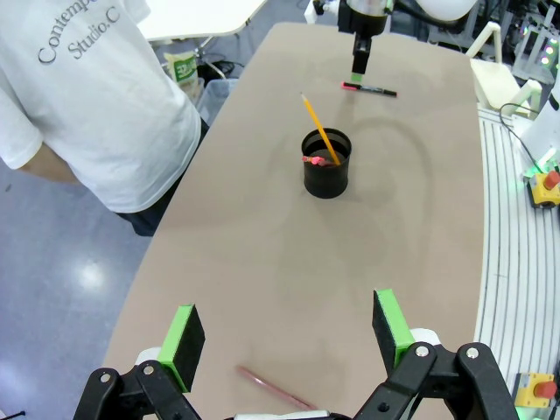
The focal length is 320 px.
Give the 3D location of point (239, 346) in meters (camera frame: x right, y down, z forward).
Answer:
(-0.069, 0.206, 0.476)

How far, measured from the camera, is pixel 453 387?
86 mm

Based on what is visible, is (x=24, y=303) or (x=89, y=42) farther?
(x=24, y=303)

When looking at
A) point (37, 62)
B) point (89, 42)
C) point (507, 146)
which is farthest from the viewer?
point (507, 146)

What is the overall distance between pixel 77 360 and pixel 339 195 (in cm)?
169.8

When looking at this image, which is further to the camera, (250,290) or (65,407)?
(65,407)

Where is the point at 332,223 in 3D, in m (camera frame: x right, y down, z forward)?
(0.086, 0.010, 0.554)

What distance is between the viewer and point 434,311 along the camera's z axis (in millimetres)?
464

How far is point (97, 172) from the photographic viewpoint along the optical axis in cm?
63.2

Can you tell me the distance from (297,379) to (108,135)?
0.586 m

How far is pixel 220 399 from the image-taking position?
0.439m

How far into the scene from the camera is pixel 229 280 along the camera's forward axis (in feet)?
1.730

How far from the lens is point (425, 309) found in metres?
0.468

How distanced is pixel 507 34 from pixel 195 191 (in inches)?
105.74

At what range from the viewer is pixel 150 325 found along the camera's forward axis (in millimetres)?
503

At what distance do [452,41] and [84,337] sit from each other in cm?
316.6

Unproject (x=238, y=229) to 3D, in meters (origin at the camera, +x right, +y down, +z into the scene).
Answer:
(-0.080, 0.021, 0.568)

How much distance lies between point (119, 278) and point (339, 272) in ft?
4.790

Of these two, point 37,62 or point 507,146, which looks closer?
point 37,62

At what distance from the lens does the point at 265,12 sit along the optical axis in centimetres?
256.8

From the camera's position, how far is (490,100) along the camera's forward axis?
0.902m

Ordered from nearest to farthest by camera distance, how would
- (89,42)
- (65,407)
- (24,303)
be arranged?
(89,42), (65,407), (24,303)

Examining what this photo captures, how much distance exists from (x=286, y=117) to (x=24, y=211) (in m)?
2.345
